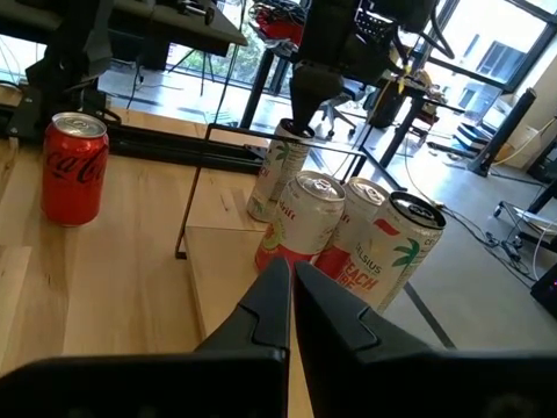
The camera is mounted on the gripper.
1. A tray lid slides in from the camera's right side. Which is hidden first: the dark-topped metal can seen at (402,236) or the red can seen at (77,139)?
The dark-topped metal can
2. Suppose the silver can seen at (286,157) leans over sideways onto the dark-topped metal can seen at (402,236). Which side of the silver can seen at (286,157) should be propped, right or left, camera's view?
Right
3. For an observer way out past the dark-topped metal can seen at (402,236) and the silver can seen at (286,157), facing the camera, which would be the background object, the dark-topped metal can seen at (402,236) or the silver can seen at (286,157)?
The dark-topped metal can
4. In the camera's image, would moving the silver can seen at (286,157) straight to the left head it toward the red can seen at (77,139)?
Yes
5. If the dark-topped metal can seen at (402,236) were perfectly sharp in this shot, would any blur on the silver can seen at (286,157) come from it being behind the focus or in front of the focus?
Behind the focus
